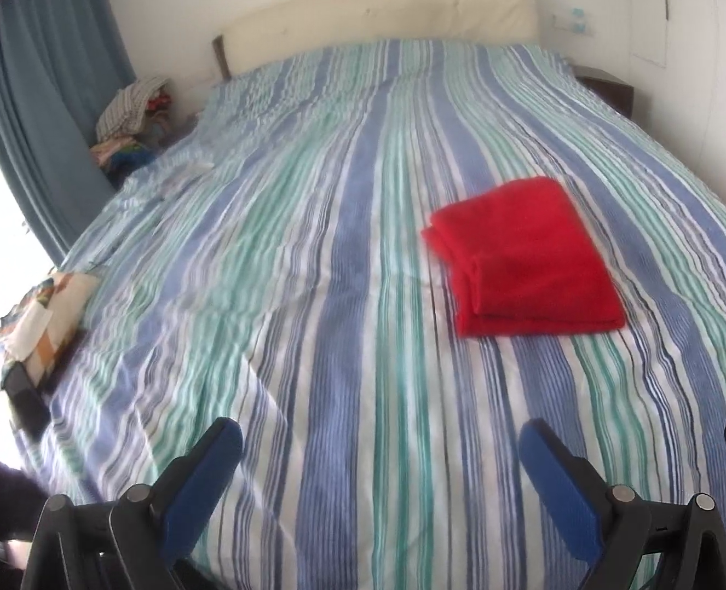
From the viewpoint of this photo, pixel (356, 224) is 48.3 centimeters away.
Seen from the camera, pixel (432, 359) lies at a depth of 31.2 centimeters.
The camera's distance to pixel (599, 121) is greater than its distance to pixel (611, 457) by 42.6 centimeters.
